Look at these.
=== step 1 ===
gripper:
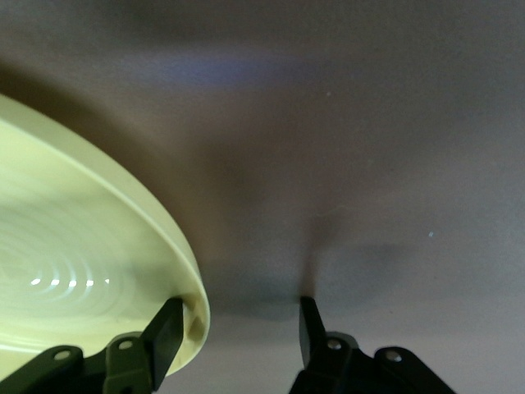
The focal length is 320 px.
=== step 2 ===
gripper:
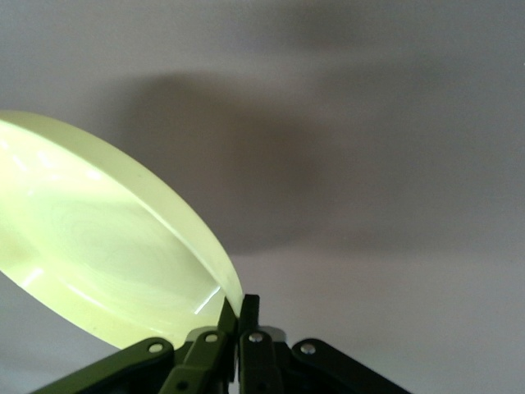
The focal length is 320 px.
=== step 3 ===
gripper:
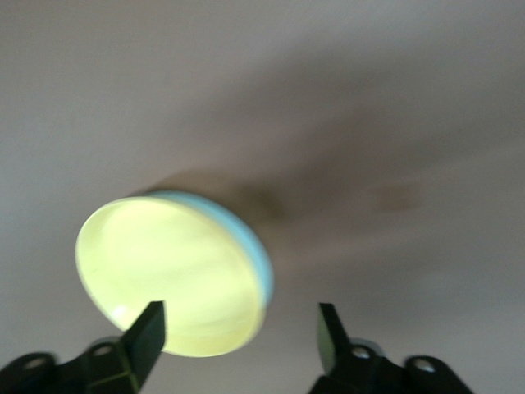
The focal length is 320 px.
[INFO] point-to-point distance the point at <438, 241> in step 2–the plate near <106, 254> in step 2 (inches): 11.0
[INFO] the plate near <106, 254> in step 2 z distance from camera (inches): 7.2
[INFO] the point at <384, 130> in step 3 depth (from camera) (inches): 8.9
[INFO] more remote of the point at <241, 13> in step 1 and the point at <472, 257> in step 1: point at <472, 257> in step 1
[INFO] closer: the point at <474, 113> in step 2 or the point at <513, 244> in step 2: point at <474, 113> in step 2
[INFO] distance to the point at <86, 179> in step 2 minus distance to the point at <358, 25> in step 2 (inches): -2.5
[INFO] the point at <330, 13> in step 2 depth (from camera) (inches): 8.3
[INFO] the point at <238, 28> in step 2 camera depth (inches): 8.8
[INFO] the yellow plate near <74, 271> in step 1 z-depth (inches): 5.3
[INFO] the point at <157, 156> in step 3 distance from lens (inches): 11.0
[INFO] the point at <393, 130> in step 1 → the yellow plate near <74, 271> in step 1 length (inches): 5.4
